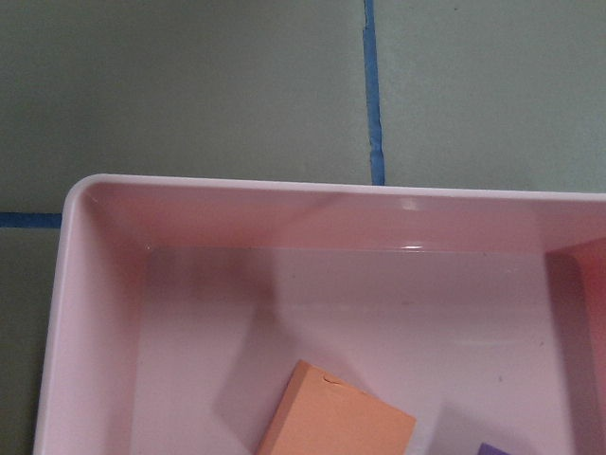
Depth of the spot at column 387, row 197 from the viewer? Roughly 20.8 cm from the viewpoint.
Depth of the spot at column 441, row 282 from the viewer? Roughly 30.4 cm from the viewpoint.
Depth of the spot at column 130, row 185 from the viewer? Roughly 19.7 cm from the viewpoint.
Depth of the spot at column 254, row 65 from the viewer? Roughly 33.1 cm from the viewpoint.
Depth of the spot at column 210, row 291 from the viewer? Roughly 28.6 cm from the viewpoint.
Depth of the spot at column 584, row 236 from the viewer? Roughly 27.6 cm from the viewpoint.
